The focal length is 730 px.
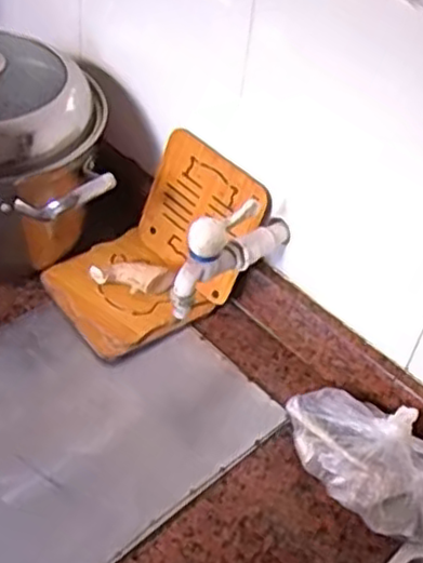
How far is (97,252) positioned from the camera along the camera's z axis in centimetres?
79.8

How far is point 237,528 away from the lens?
605mm

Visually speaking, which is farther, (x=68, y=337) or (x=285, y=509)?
(x=68, y=337)

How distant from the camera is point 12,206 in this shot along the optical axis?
67.1 centimetres

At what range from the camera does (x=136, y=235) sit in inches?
31.55

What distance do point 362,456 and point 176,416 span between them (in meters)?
0.235

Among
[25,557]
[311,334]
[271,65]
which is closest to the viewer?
[25,557]

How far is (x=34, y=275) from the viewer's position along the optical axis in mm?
756

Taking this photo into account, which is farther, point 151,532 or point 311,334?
point 311,334

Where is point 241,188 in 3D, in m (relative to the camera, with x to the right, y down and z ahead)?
(0.029, -0.090, 0.700)

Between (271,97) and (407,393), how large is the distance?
0.294 m

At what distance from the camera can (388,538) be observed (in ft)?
1.985

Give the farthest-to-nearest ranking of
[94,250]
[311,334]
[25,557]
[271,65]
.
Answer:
[94,250], [311,334], [271,65], [25,557]

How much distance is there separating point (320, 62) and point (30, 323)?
0.374 m

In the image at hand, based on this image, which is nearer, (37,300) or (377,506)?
(377,506)

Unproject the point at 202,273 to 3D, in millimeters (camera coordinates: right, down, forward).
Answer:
(-7, -7, 635)

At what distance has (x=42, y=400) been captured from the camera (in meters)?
0.676

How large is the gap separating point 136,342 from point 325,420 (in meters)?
0.200

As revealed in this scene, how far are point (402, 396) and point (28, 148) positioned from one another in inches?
16.43

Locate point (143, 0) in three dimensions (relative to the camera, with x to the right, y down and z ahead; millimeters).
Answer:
(-77, -318, 814)

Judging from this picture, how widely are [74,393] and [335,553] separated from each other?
271mm

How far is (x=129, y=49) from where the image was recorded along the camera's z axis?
836 millimetres

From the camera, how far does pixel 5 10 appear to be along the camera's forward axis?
0.890 metres
